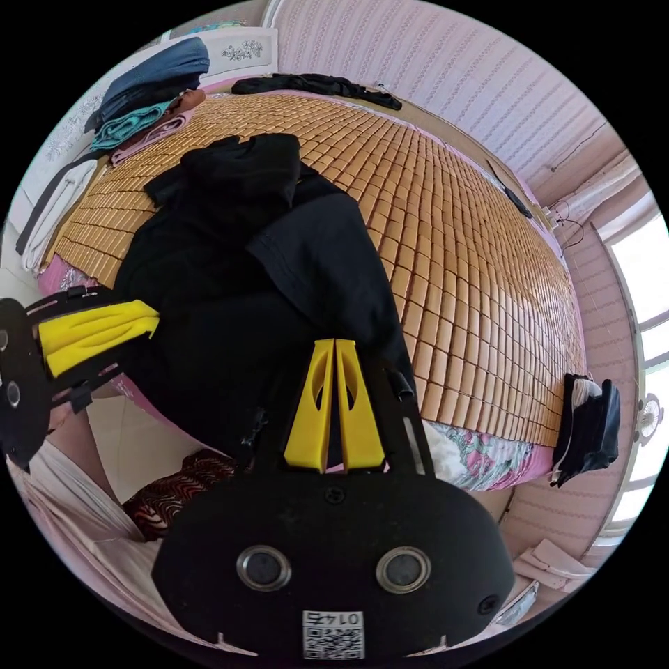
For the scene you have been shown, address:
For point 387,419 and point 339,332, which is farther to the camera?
point 339,332

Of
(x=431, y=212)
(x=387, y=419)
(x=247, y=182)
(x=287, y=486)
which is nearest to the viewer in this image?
(x=287, y=486)

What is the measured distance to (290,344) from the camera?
174 millimetres

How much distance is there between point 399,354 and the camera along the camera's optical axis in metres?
0.185

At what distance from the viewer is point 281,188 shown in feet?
0.486

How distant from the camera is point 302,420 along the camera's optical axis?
0.231ft

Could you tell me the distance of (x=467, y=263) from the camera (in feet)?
0.882

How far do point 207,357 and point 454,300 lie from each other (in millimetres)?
310

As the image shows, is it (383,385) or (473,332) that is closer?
(383,385)

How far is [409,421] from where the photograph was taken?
0.069 m

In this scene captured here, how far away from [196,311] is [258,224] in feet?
0.328

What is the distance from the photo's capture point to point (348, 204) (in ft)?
0.595

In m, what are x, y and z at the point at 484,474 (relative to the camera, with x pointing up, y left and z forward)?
(-0.211, -0.240, 0.208)

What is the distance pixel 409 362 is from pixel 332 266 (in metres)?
0.120

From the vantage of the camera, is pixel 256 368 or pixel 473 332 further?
pixel 473 332

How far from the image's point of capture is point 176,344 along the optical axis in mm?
150

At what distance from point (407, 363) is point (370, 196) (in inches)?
10.55

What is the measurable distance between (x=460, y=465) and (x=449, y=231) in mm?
382

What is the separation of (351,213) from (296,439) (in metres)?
0.212

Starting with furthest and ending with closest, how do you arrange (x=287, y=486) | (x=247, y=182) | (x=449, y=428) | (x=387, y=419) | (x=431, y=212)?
(x=431, y=212) → (x=449, y=428) → (x=247, y=182) → (x=387, y=419) → (x=287, y=486)

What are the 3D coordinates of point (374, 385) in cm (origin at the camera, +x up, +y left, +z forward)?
(-2.0, -1.8, 8.5)

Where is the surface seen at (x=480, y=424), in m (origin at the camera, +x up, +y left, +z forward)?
(-0.116, -0.204, 0.211)

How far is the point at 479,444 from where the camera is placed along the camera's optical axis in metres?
0.210
